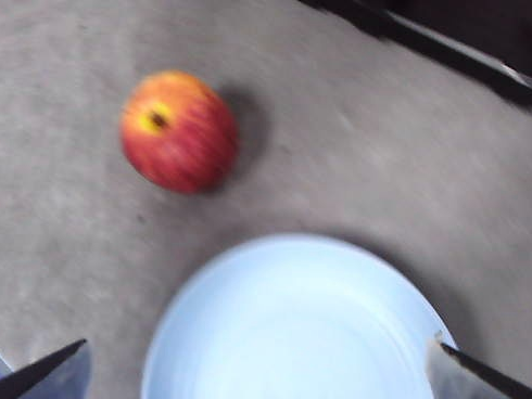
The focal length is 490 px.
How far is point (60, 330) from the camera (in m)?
0.369
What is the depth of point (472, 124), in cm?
30.9
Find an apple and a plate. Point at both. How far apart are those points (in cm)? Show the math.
Apple: at (178, 130), depth ≈ 29.3 cm
Plate: at (285, 368), depth ≈ 31.8 cm
Offset across the image ≈ 16.2 cm
Depth offset = 31.8 − 29.3 = 2.5 cm
Total distance = √(offset across the image² + depth offset²) = √(16.2² + 2.5²) = 16.4 cm
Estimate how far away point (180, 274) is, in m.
0.350
